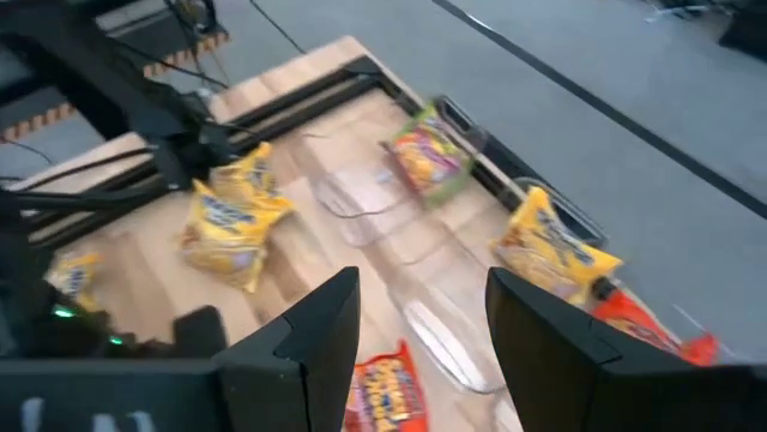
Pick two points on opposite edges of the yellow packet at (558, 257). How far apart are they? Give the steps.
Physical size: about 13.3 cm
Opposite edges: (512, 216), (591, 287)
Size in pixels = sqrt((591 - 512)^2 + (287 - 216)^2) = 106 px
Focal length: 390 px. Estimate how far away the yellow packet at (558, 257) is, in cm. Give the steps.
Distance from the camera = focal length * physical size / size in pixels = 390 * 13.3 / 106 = 48.9 cm
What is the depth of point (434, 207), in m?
0.62
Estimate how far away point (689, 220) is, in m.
1.48
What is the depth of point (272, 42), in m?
2.14
